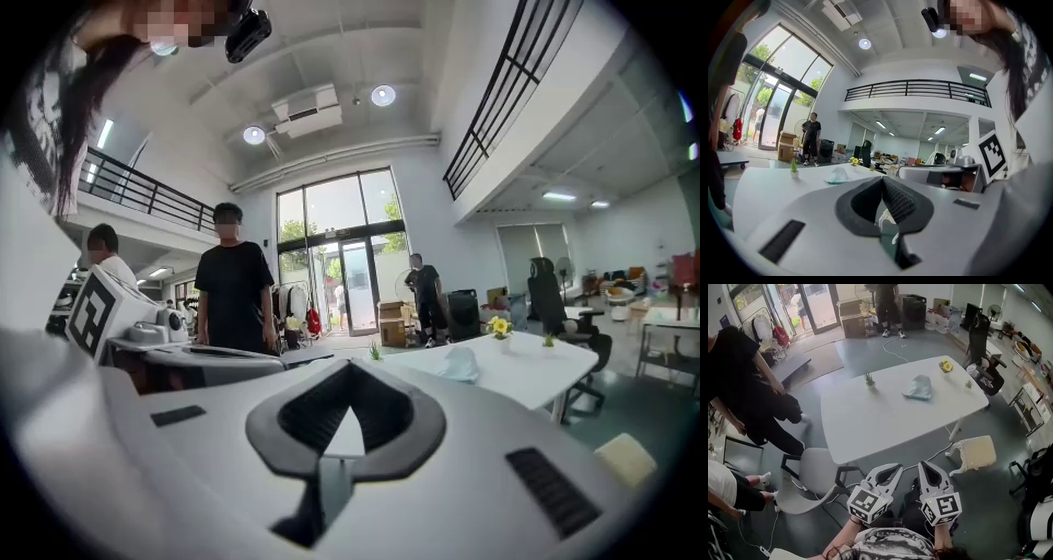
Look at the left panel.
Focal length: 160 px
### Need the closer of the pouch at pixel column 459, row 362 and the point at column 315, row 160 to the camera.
The pouch at pixel column 459, row 362

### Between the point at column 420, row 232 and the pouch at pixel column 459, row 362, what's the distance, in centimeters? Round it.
353cm

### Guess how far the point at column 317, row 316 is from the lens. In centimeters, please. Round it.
378cm

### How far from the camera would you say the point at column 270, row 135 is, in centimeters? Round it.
322cm

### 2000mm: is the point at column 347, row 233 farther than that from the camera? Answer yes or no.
Yes

